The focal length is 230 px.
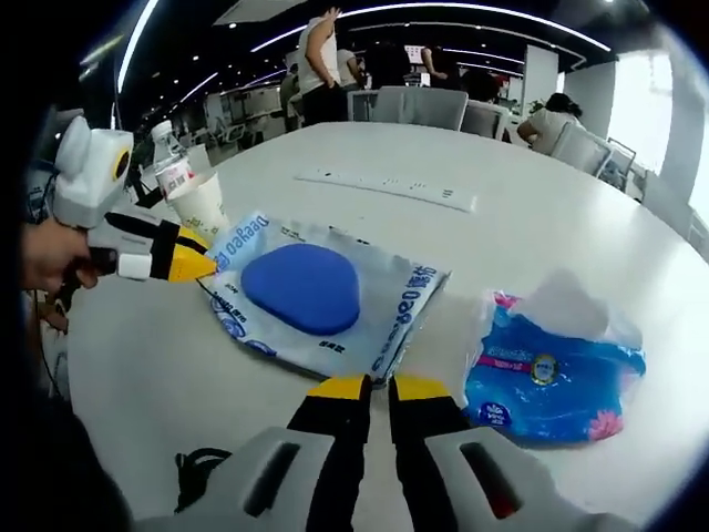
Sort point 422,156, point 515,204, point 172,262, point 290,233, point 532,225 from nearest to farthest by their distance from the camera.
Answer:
point 172,262 < point 290,233 < point 532,225 < point 515,204 < point 422,156

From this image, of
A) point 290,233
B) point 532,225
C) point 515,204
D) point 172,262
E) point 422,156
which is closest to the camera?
point 172,262

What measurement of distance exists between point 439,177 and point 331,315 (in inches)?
12.29

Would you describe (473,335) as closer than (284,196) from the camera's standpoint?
Yes

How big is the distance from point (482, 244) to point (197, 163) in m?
2.38

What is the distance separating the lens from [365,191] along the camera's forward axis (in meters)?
0.33

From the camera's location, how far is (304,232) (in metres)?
0.23

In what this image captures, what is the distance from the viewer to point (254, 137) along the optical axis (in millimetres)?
3796

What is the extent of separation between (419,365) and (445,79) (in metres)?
2.42

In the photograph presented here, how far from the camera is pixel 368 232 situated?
0.834 ft

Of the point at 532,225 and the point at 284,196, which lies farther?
the point at 284,196

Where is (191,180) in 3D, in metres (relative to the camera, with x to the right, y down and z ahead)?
(-0.251, -0.126, 0.234)

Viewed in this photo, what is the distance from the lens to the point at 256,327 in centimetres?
16.1

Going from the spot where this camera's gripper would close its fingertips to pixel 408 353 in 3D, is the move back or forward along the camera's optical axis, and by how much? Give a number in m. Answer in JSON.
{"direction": "forward", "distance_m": 0.024}

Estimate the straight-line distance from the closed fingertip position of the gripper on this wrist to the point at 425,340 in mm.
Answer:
41

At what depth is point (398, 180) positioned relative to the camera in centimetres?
35.6

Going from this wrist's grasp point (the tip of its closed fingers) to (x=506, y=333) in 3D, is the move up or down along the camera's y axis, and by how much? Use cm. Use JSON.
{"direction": "up", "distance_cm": 2.1}

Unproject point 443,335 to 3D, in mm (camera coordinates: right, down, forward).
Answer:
(52, 46, 160)

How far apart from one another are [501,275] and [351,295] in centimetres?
14.1

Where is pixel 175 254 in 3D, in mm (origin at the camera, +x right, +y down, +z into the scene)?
(-167, -14, 147)

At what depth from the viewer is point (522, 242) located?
0.24m

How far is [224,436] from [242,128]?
5261 mm

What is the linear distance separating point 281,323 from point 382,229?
147 mm

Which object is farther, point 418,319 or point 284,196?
point 284,196

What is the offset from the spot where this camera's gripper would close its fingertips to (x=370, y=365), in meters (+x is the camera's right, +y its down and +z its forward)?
(-0.012, 0.004, 0.013)

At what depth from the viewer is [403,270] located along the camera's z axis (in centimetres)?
19.1

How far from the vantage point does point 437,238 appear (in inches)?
9.51
